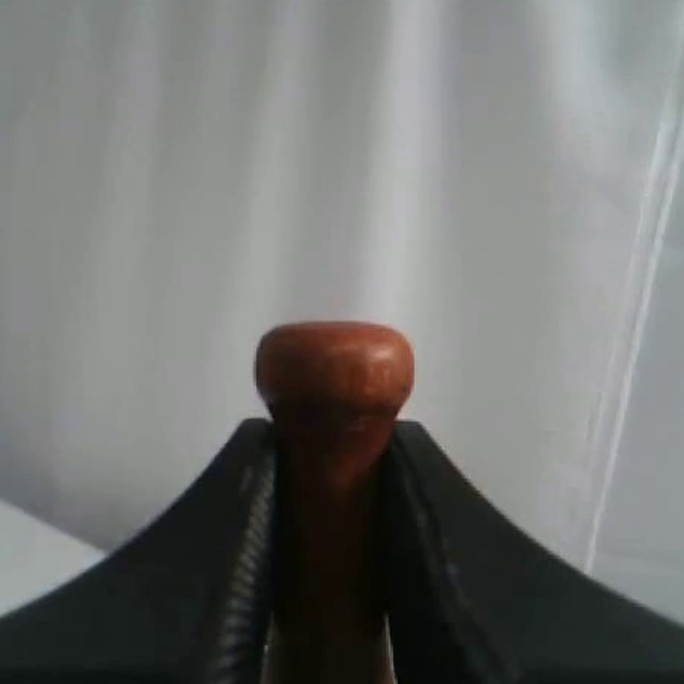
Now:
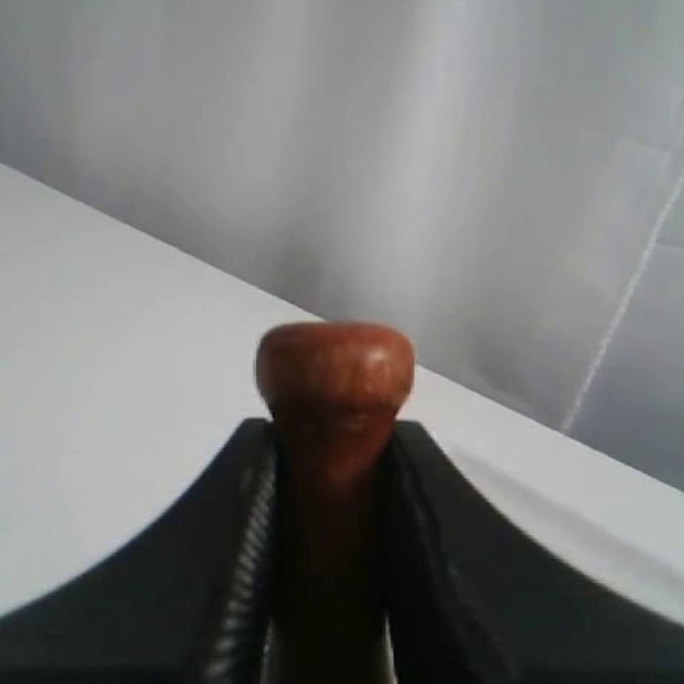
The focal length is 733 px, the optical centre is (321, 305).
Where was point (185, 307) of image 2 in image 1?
hidden
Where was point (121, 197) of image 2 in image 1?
[102, 515]
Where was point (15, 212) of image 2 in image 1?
out of view
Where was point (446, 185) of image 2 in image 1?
hidden
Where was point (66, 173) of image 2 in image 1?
[49, 494]
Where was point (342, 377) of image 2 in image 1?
moved
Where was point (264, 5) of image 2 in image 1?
[227, 344]
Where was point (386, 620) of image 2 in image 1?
on the gripper
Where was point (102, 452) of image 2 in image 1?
out of view
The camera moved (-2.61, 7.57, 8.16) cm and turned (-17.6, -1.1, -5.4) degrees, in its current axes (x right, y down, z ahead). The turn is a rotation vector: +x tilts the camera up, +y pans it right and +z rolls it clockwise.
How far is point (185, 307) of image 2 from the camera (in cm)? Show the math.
In image 1: hidden, so can't triangulate
Depth ≈ 63.9 cm
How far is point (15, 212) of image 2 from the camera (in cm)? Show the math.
In image 1: out of view, so can't triangulate
Depth ≈ 79.3 cm
